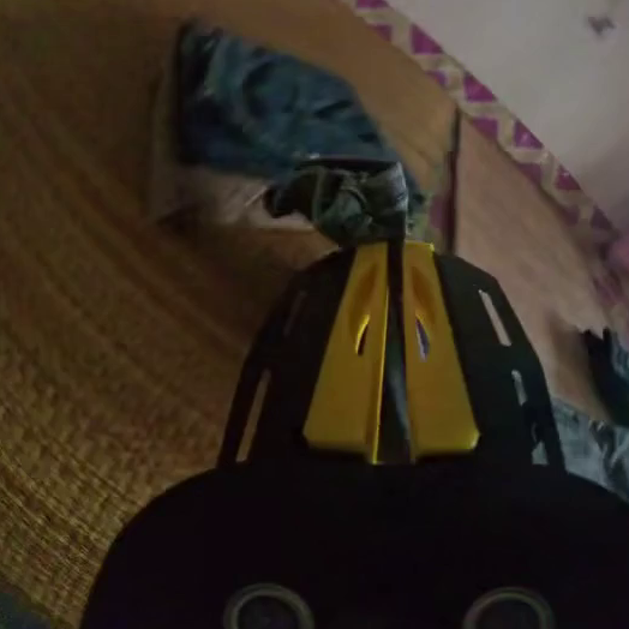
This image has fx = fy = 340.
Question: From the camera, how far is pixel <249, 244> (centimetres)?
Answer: 37.1 cm.

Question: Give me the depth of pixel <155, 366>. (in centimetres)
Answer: 27.2 cm.

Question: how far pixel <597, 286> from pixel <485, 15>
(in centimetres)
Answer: 146.9 cm.

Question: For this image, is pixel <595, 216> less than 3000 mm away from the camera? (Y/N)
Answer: Y.

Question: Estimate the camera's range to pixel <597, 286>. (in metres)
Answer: 1.168 m.

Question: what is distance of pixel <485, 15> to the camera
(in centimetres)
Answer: 108.0 cm.

